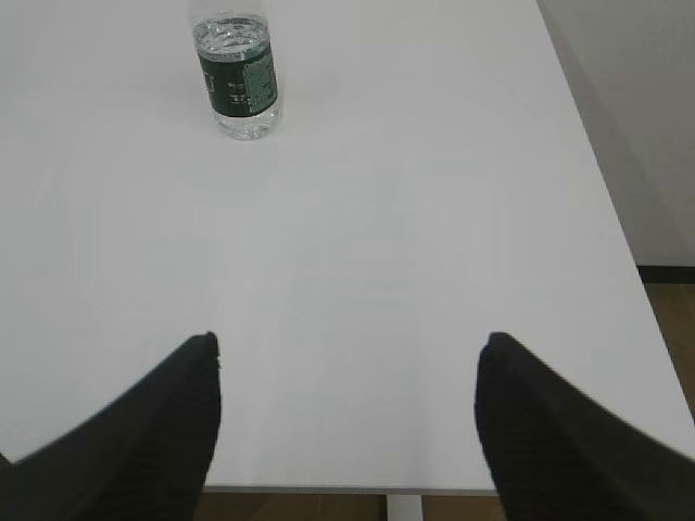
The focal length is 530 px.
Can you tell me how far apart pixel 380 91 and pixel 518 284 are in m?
0.240

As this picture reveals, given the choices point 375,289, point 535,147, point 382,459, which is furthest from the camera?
point 535,147

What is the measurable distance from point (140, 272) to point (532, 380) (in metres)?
0.353

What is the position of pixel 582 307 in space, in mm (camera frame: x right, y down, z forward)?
(166, 48, 382)

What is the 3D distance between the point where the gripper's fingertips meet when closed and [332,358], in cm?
24.0

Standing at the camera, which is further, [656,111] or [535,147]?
[656,111]

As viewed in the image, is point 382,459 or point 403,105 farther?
point 403,105

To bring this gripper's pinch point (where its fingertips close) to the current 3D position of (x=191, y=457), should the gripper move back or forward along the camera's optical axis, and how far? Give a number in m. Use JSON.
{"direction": "back", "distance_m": 0.021}

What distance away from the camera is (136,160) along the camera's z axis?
46.1 cm

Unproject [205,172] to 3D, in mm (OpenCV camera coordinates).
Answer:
(-123, -59, 456)

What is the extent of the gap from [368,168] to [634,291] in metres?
0.226

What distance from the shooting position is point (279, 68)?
53.7cm

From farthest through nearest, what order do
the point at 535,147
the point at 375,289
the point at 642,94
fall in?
the point at 642,94
the point at 535,147
the point at 375,289

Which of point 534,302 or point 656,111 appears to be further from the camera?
point 656,111

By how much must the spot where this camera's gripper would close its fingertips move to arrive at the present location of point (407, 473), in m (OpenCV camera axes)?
(0.035, 0.110, 0.191)

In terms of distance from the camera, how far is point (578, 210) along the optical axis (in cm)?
43.8

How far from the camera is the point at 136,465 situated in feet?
0.251

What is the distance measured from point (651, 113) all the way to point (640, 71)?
9.3cm

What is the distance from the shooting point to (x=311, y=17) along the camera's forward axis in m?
0.589

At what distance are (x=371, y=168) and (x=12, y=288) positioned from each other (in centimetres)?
28.8

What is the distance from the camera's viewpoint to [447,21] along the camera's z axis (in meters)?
0.593

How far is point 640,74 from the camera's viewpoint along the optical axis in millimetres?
775

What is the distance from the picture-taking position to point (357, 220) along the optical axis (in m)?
0.428

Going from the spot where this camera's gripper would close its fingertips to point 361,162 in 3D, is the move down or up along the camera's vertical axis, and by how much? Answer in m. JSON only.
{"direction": "up", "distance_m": 0.094}

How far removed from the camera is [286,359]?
13.91 inches

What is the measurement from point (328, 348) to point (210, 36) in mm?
246

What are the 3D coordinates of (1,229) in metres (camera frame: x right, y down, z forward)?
(-0.267, -0.009, 0.412)
